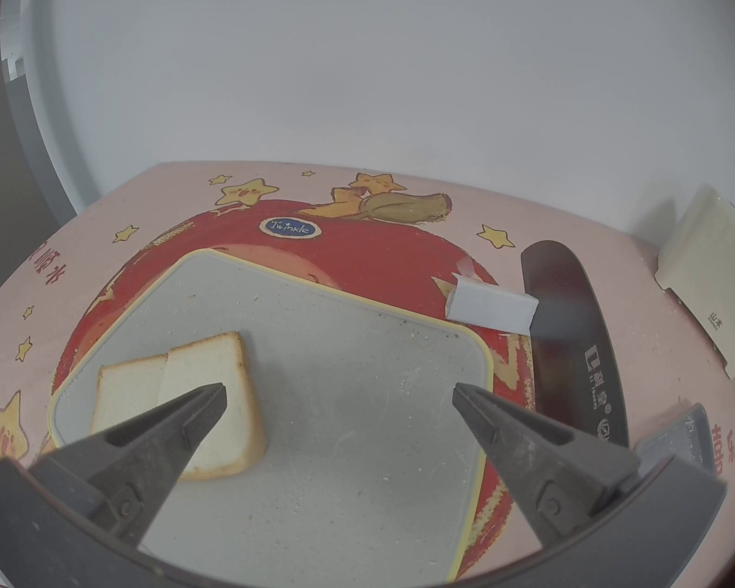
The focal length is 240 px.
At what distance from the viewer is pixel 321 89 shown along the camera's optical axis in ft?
0.845

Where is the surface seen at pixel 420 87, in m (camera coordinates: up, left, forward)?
(0.259, -0.074, 0.241)

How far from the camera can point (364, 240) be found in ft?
0.716

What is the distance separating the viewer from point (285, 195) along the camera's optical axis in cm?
26.8

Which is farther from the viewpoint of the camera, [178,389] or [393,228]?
[393,228]

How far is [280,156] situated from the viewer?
1.122 ft

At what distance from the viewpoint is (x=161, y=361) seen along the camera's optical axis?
11.2 cm

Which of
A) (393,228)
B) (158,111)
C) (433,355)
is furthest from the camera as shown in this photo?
(158,111)

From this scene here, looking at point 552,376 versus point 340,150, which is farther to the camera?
point 340,150

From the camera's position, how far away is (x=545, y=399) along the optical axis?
115 mm

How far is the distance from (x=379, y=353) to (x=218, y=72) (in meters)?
0.457

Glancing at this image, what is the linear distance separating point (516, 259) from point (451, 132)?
0.193 m

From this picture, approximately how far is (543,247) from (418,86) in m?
0.254

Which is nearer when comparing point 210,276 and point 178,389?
point 178,389

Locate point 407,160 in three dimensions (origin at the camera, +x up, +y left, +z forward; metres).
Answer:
(0.191, -0.061, 0.317)

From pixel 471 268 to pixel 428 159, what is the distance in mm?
198

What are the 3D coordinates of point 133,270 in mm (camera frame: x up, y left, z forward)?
(17, 226, 170)

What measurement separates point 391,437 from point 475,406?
48mm

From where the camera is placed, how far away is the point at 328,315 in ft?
0.522

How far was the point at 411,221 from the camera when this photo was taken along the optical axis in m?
0.246

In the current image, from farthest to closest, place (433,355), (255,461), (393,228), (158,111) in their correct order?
1. (158,111)
2. (393,228)
3. (433,355)
4. (255,461)

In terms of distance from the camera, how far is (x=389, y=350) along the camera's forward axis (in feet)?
0.477

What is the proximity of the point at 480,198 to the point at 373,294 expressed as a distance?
23.5 centimetres
